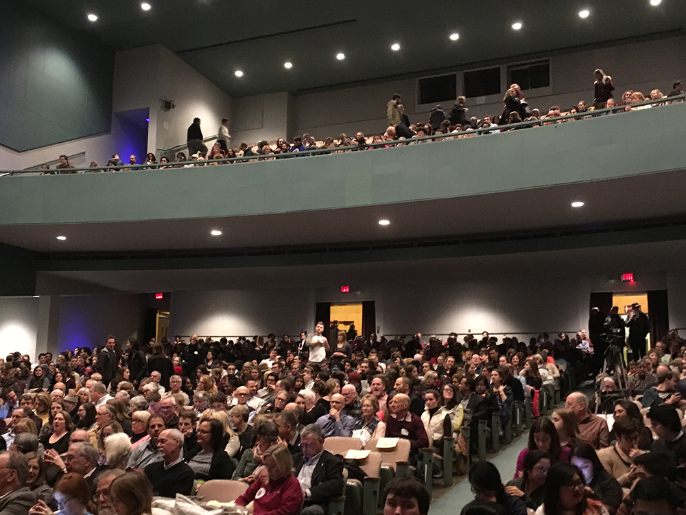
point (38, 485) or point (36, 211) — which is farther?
point (36, 211)

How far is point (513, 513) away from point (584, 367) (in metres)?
10.4

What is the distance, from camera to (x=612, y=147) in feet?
33.3

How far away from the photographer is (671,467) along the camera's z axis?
389 centimetres

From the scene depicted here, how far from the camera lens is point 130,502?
3613 millimetres

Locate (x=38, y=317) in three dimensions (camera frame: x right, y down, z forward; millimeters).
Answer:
(-7330, 1442, 16681)

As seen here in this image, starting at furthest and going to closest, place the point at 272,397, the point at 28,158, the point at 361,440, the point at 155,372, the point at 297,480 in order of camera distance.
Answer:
the point at 28,158, the point at 155,372, the point at 272,397, the point at 361,440, the point at 297,480

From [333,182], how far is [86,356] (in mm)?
6245

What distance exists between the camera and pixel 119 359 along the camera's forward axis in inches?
544

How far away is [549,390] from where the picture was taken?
10764 millimetres

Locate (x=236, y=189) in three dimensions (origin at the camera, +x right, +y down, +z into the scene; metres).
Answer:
(-1.90, -1.22, 12.55)

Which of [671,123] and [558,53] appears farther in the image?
[558,53]

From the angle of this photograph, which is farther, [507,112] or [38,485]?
[507,112]

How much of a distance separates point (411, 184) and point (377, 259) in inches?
147

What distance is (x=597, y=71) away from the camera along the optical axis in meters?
12.0

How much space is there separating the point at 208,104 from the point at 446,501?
52.3ft

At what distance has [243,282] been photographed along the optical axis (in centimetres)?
1808

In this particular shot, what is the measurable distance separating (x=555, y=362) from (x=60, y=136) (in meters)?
12.1

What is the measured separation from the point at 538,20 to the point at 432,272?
257 inches

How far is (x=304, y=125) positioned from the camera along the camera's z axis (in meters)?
21.3

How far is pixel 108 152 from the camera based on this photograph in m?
18.0

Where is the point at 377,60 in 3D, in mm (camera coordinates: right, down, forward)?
(922, -5305, 19138)

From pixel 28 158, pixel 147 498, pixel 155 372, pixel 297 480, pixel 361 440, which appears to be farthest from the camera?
pixel 28 158
